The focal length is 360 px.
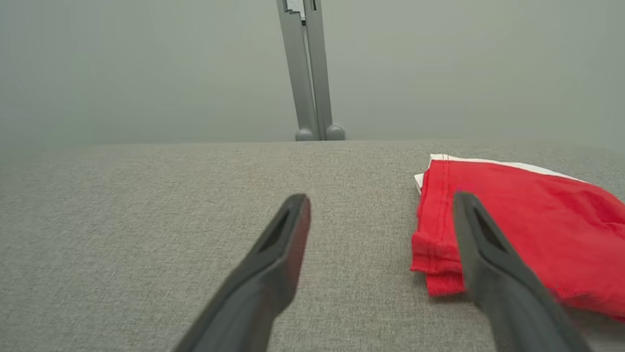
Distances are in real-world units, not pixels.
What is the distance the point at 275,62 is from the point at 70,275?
19.36 inches

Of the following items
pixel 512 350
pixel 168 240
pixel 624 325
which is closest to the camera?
pixel 512 350

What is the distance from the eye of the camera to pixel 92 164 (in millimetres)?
447

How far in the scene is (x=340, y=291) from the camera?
0.246m

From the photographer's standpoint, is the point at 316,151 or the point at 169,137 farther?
the point at 169,137

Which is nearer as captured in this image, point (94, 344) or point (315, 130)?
point (94, 344)

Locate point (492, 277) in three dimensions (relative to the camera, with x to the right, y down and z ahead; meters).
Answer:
(0.040, 0.023, 0.076)

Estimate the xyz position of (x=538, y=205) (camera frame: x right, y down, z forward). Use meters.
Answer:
(0.163, 0.021, 0.240)

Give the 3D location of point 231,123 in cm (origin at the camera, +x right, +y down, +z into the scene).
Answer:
(-16.0, -10.7, 76.6)

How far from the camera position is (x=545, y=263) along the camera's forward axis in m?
0.193

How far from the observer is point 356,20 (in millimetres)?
615

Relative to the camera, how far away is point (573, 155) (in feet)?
1.184

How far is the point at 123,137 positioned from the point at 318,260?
27.30 inches

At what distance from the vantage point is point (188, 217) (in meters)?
0.331

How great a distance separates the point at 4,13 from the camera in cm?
69.2

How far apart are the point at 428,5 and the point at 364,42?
12.3 centimetres

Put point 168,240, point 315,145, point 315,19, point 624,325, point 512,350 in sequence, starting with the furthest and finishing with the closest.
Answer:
point 315,19 → point 315,145 → point 168,240 → point 624,325 → point 512,350

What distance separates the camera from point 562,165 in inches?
13.56

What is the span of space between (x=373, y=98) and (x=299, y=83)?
5.64 inches

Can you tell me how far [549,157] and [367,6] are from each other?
0.393 metres

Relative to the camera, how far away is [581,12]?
51.8cm

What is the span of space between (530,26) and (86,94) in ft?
2.728
